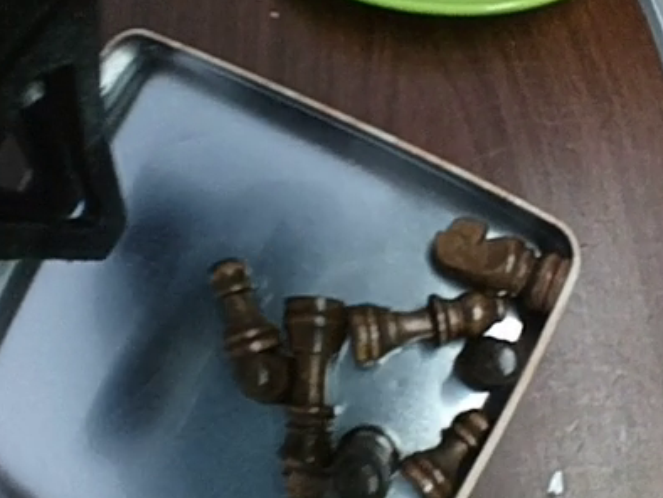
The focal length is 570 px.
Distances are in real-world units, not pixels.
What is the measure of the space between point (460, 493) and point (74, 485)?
0.388 ft

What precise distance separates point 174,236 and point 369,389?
7.6 cm

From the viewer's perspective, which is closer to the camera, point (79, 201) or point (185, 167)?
point (79, 201)

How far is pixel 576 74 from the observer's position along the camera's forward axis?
17.4 cm

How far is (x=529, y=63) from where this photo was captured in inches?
6.96

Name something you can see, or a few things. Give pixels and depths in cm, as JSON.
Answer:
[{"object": "metal tray", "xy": [130, 354], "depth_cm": 16.6}]

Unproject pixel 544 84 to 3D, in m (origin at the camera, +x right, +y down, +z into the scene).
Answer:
(0.070, -0.055, 0.174)

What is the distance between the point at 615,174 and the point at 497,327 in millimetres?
65

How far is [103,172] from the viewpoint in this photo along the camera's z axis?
0.423ft

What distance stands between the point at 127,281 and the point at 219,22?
0.099 m

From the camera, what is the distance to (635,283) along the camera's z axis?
6.08 inches

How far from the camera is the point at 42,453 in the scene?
0.161 m

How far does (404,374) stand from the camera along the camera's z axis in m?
0.155

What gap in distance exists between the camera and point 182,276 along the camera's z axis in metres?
0.170

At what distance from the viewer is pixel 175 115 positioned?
0.185 metres

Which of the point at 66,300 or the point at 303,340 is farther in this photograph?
the point at 66,300

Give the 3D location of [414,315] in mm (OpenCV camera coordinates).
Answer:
(22, 18, 148)

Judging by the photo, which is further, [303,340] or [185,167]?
[185,167]
